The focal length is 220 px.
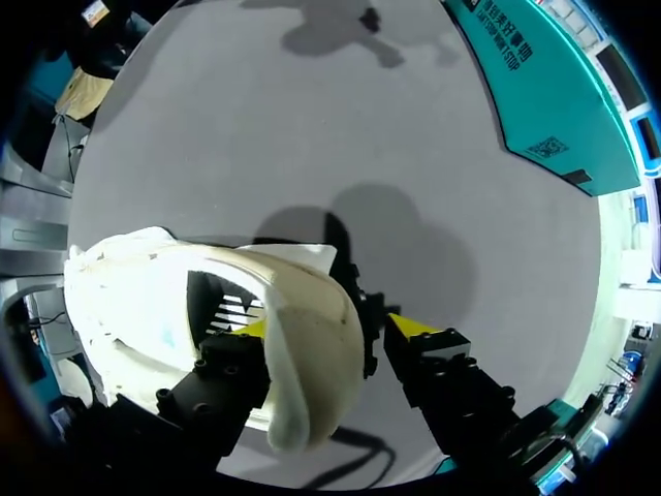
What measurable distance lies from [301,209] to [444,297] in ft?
0.442

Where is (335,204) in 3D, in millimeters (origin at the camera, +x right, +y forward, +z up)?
(0, 161, 25)

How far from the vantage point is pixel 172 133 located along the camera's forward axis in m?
0.158

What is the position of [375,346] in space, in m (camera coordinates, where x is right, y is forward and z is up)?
(0.032, 0.156, -0.086)

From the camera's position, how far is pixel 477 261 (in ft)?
0.533

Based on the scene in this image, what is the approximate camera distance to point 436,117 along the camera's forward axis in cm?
16.8

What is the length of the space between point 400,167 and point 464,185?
62 millimetres

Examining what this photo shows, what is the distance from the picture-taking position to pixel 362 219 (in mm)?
161

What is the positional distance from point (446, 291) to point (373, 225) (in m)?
0.083

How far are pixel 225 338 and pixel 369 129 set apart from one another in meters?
0.174

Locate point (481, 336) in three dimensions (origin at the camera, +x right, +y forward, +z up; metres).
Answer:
(0.140, 0.159, -0.094)

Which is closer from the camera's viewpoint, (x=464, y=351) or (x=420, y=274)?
(x=464, y=351)

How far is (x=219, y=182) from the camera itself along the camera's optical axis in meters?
0.158

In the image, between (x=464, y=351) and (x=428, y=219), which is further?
(x=428, y=219)

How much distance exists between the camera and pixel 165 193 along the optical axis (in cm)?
15.6

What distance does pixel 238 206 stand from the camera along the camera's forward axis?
158 mm

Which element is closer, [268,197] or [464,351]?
[464,351]

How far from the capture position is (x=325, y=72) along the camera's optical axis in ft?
0.546

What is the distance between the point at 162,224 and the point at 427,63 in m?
0.319

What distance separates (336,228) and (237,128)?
124 millimetres

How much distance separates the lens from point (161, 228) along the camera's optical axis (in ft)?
0.491
